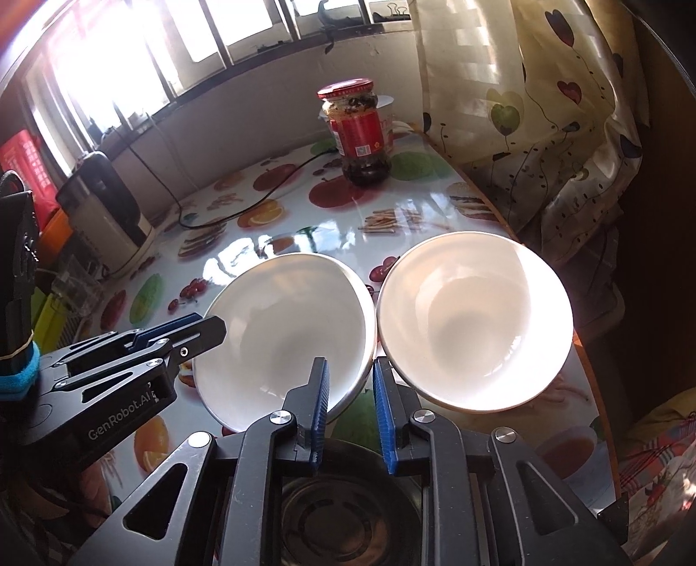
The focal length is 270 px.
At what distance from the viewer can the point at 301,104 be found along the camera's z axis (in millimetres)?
428

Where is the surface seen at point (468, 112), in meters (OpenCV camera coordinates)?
(0.193, -0.290, 0.321)

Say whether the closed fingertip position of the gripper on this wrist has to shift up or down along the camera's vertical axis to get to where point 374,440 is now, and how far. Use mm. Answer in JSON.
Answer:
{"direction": "down", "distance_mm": 58}

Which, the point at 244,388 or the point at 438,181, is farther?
the point at 438,181

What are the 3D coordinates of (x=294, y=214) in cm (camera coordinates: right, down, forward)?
(-6.7, -10.2, 32.6)

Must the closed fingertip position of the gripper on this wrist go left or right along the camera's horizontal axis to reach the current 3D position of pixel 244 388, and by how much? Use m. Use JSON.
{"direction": "left", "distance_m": 0.065}

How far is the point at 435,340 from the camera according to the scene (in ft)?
0.538

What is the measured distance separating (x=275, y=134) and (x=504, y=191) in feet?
1.485

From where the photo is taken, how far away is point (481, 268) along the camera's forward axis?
6.10 inches

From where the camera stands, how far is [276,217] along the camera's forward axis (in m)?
0.335

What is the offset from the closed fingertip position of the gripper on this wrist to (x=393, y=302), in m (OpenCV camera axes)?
(0.025, -0.032, 0.020)

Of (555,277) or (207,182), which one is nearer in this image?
(555,277)

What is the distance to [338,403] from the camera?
109 millimetres

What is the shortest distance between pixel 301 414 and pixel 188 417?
18.7 centimetres

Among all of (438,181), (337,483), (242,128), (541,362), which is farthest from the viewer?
(242,128)

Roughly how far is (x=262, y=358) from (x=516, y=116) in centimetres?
43.1

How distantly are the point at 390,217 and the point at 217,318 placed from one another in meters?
0.204

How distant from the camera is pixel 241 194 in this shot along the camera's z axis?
0.416 m

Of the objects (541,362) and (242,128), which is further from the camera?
(242,128)

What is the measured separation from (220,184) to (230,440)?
54.9cm

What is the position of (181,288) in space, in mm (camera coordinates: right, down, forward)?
(-220, -9, 305)

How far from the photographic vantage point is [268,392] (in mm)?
153

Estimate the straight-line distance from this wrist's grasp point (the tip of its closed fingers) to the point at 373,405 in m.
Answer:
0.058

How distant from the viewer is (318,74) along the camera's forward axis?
1.254 feet

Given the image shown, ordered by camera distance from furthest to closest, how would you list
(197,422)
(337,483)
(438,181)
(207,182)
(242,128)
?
(207,182) → (242,128) → (438,181) → (197,422) → (337,483)

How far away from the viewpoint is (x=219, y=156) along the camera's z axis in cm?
47.7

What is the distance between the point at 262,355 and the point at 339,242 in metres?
0.151
